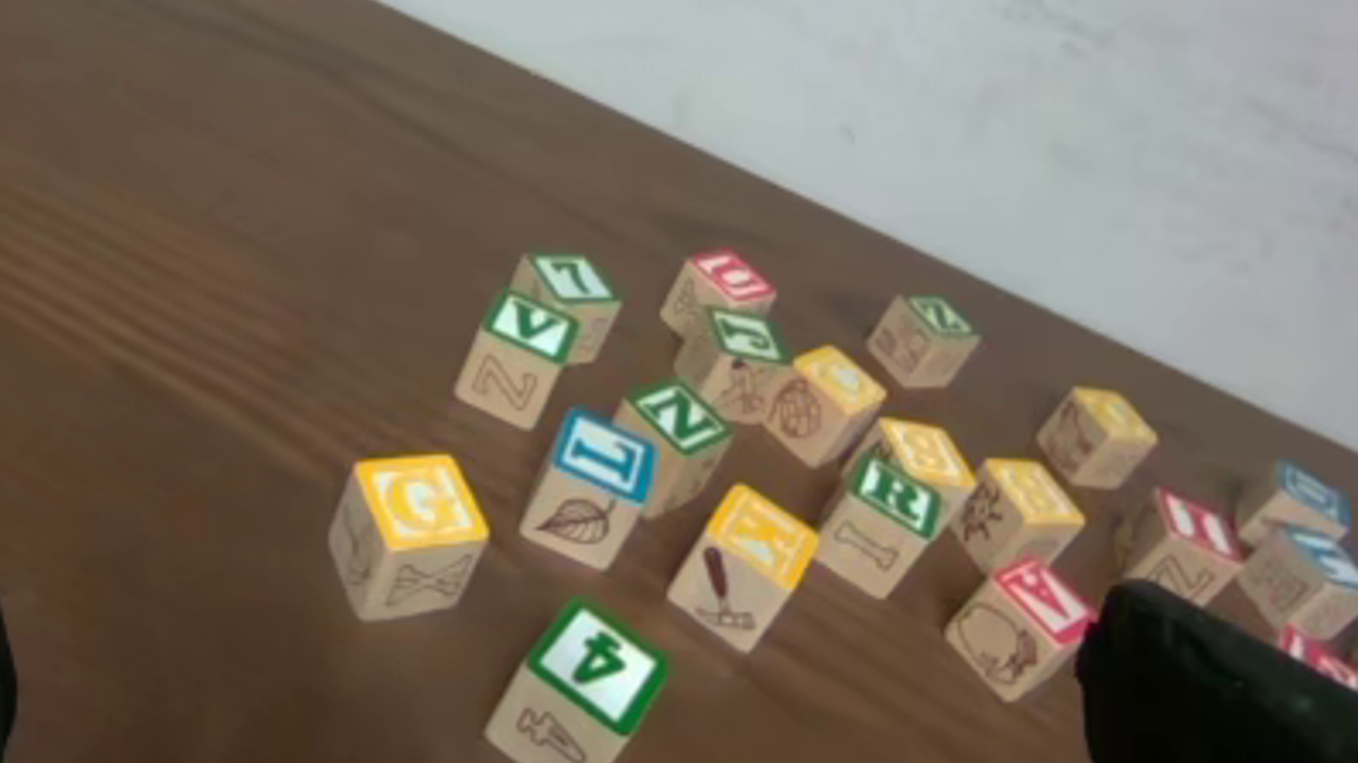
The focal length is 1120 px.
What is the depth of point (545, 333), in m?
0.375
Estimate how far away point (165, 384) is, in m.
0.337
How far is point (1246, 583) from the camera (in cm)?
44.9
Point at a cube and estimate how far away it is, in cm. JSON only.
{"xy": [586, 682], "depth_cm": 26.5}
